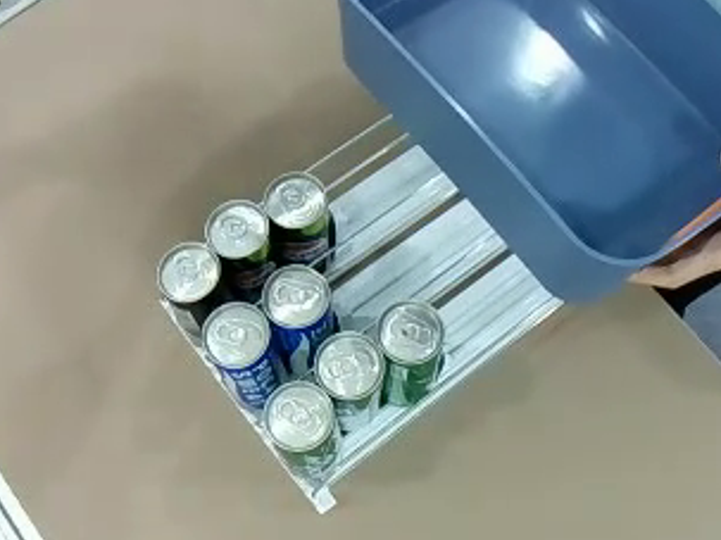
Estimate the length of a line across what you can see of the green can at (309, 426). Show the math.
True span ~ 4.8 cm
Edges: (277, 446), (334, 412)
Apparent span = sqrt((334 - 277)**2 + (446 - 412)**2) = 66 px
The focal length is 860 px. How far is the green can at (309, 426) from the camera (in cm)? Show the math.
Distance from the camera = focal length * true span / apparent span = 860 * 4.8 / 66 = 62.5 cm
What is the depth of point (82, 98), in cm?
83.2
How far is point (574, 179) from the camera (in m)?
0.590
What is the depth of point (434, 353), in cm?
63.5
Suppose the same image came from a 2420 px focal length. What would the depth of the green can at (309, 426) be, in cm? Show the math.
Distance from the camera = focal length * true span / apparent span = 2420 * 4.8 / 66 = 176.0 cm
